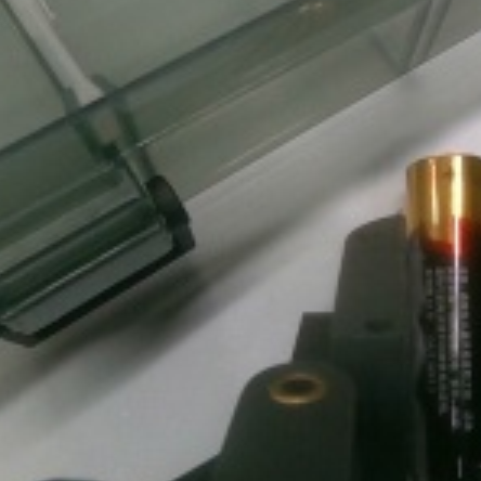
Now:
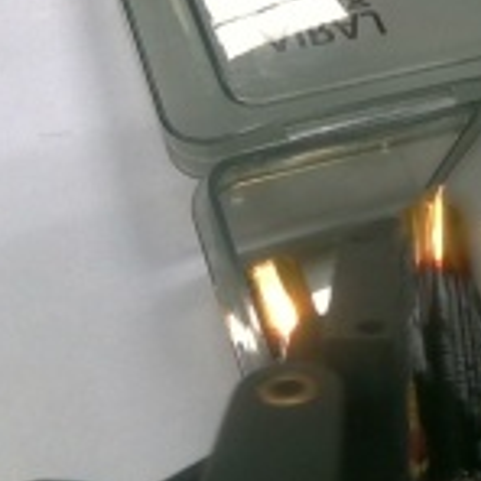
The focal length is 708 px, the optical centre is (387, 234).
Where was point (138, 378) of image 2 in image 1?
out of view
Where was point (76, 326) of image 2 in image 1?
out of view
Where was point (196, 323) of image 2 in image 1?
out of view
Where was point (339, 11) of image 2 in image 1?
out of view
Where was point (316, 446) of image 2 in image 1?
on the gripper
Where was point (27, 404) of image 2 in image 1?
out of view
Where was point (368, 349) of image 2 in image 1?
on the gripper
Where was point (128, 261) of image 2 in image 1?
out of view
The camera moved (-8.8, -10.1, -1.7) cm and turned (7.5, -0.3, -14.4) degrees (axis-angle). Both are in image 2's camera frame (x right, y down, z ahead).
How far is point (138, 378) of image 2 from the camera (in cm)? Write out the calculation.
In image 1: out of view, so can't triangulate
Depth ≈ 13.0 cm
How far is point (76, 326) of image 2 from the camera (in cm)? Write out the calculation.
In image 1: out of view, so can't triangulate
Depth ≈ 13.1 cm
